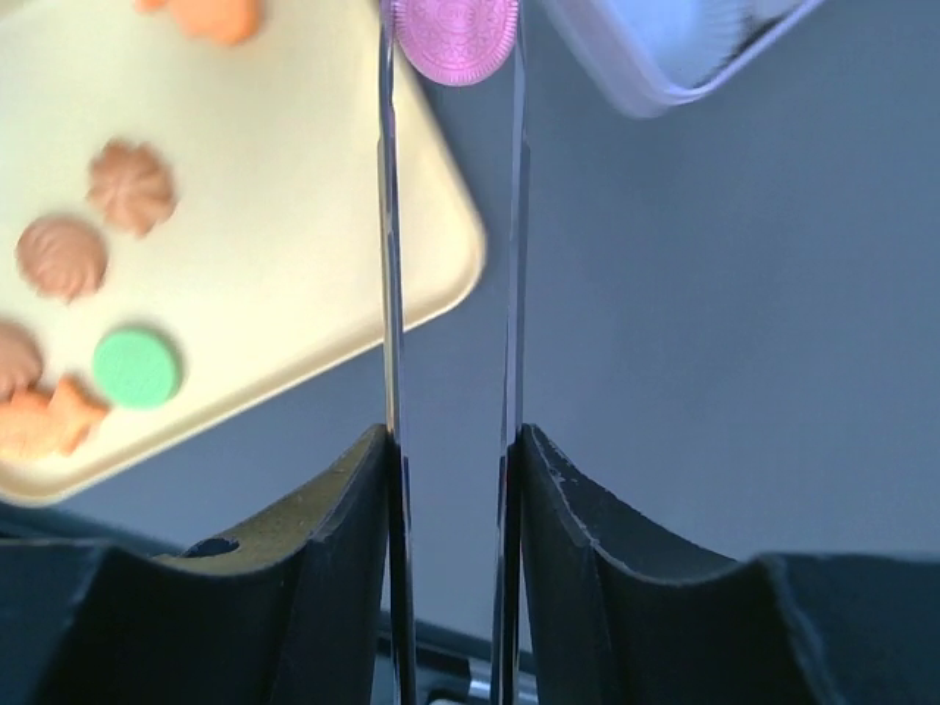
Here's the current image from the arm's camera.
Which side of the green cookie seen at (135, 367) would I tap, left or right as seen in the image, to move it closer to the pink cookie seen at (456, 40)?

left

To shove the fish-shaped orange cookie seen at (40, 425) toward the middle of the image, which side of it do you press on, right or left?

left

In a depth visualization where nearer surfaces are drawn brighter, which would appear darker, the pink cookie seen at (456, 40) or the green cookie seen at (135, 367)?

the green cookie

If someone blew on the tray seen at (259, 278) from the side facing away from the middle of the photo, which way would it drift in the image, left or right?

right

Going sideways from the right border of the picture to the pink cookie seen at (456, 40), would the path cross the green cookie seen at (135, 367)'s horizontal position?

no

